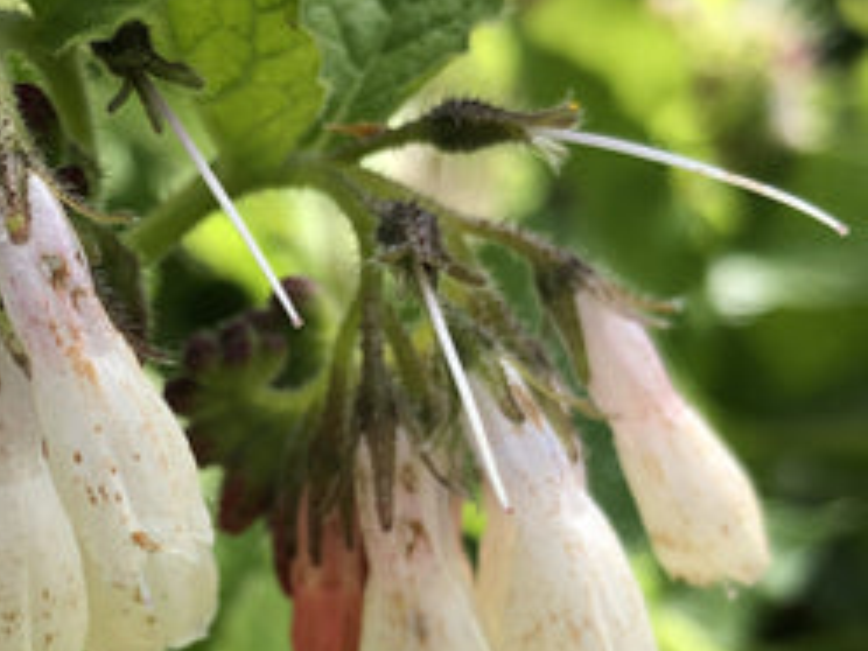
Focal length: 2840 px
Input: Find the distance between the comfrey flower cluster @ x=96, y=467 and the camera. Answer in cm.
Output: around 9.2cm
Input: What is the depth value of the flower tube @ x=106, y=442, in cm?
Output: around 9.2cm
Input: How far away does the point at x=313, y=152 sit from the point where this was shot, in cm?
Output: around 10.6cm
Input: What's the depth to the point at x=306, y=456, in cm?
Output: around 10.6cm
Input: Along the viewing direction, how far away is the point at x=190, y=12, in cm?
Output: around 9.8cm
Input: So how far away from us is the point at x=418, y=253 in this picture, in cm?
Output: around 9.9cm
